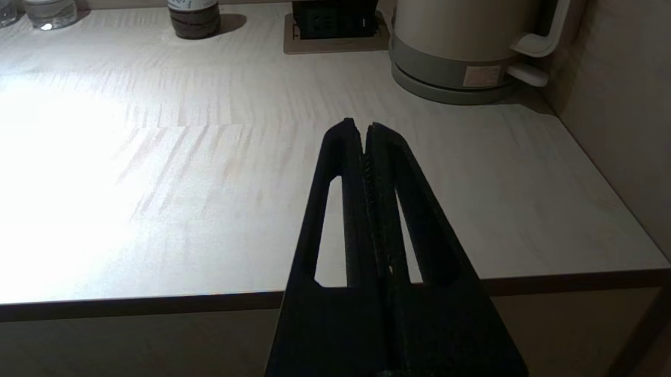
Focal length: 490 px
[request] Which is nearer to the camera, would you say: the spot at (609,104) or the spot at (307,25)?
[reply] The spot at (609,104).
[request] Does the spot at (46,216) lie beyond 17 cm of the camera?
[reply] Yes.
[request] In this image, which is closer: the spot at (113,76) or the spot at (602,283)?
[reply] The spot at (602,283).
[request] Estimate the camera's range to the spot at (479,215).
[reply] 38 cm.
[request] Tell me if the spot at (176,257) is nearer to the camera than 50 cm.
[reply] Yes.
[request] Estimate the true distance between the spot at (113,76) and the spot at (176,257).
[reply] 30 cm.
